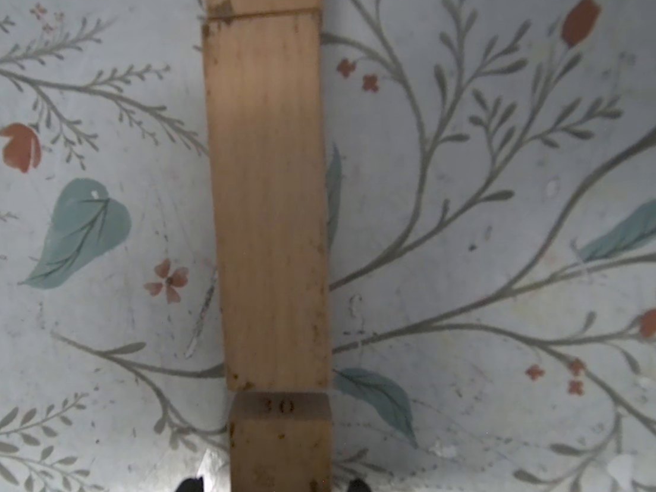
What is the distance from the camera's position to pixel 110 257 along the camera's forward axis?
100 millimetres

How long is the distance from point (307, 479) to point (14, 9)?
0.422 ft

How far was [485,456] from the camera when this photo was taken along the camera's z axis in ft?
0.356

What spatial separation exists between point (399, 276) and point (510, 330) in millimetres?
31

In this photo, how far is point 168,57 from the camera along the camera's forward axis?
3.83 inches

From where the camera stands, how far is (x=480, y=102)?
102 mm

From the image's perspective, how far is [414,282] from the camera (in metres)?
0.104

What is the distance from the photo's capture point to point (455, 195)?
103 mm

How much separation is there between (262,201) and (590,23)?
0.273ft

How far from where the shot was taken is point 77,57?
9.6 cm

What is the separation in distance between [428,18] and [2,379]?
14.2cm

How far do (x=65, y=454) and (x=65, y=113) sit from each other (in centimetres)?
8.8

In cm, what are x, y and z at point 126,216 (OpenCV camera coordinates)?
(-5.3, -0.7, 9.9)

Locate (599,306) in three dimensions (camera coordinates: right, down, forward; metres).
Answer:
(0.065, 0.014, 0.107)

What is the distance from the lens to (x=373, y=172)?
0.332 feet

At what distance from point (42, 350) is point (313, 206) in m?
0.085

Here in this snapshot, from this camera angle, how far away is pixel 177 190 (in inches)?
3.92

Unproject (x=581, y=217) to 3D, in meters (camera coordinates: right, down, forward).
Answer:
(0.060, -0.006, 0.105)
